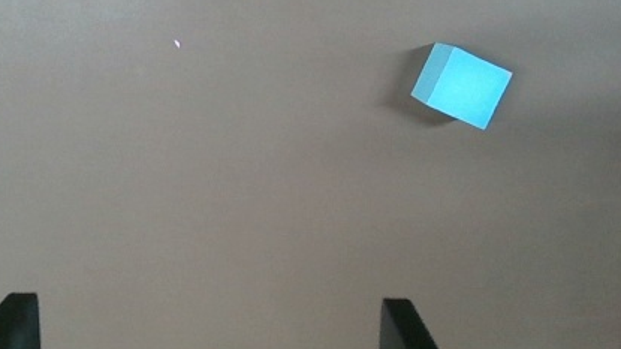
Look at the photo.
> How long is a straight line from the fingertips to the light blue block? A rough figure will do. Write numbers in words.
Seventeen inches
